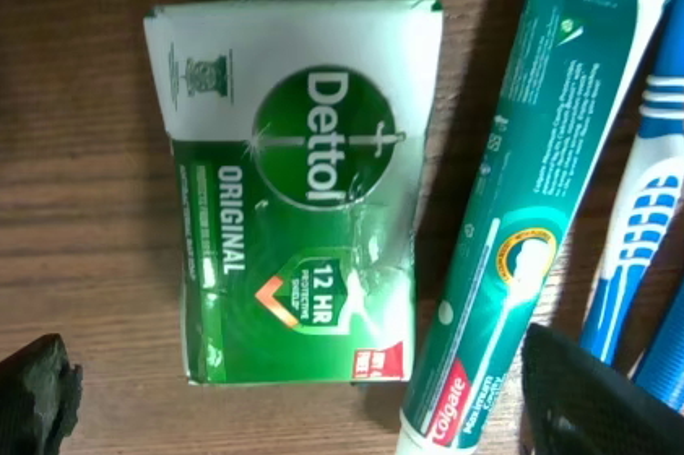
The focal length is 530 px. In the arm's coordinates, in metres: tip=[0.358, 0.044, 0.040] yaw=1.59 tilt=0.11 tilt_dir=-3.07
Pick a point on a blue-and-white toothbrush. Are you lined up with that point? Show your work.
Blue-and-white toothbrush: pixel (662, 158)
Spot straight below the gripper: (275, 305)
Error right in the image: about 0.088 m
Error up in the image: about 0.028 m
Image right, in the arm's axes = (cos(yaw), sin(yaw)) = (cos(1.59), sin(1.59)) = (-0.019, 1.000)
Image up, in the arm's axes = (-sin(yaw), cos(yaw)) = (-1.000, -0.019)
Move = error right * image right + error up * image up = 0.088 * (-0.019, 1.000) + 0.028 * (-1.000, -0.019) = (-0.030, 0.087) m
Goal = tip + move = (0.358, 0.044) + (-0.030, 0.087) = (0.328, 0.131) m
Distance to move = sqrt((-0.030)^2 + 0.087^2) = 0.092 m
Lined up (within 0.02 m)? 0.092 >= 0.02, so no
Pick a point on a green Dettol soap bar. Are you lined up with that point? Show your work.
Green Dettol soap bar: pixel (296, 231)
Spot straight below the gripper: (275, 305)
Error right in the image: about 0.005 m
Error up in the image: about 0.017 m
Image right, in the arm's axes = (cos(yaw), sin(yaw)) = (cos(1.59), sin(1.59)) = (-0.019, 1.000)
Image up, in the arm's axes = (-sin(yaw), cos(yaw)) = (-1.000, -0.019)
Move = error right * image right + error up * image up = 0.005 * (-0.019, 1.000) + 0.017 * (-1.000, -0.019) = (-0.017, 0.005) m
Goal = tip + move = (0.358, 0.044) + (-0.017, 0.005) = (0.341, 0.049) m
Distance to move = sqrt((-0.017)^2 + 0.005^2) = 0.018 m
Lined up (within 0.02 m)? 0.018 < 0.02, so yes
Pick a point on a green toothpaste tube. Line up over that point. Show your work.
Green toothpaste tube: pixel (540, 189)
Spot straight below the gripper: (275, 305)
Error right in the image: about 0.060 m
Error up in the image: about 0.022 m
Image right, in the arm's axes = (cos(yaw), sin(yaw)) = (cos(1.59), sin(1.59)) = (-0.019, 1.000)
Image up, in the arm's axes = (-sin(yaw), cos(yaw)) = (-1.000, -0.019)
Move = error right * image right + error up * image up = 0.060 * (-0.019, 1.000) + 0.022 * (-1.000, -0.019) = (-0.023, 0.060) m
Goal = tip + move = (0.358, 0.044) + (-0.023, 0.060) = (0.335, 0.104) m
Distance to move = sqrt((-0.023)^2 + 0.060^2) = 0.064 m
Lined up before moving (within 0.02 m)? 0.064 >= 0.02, so no
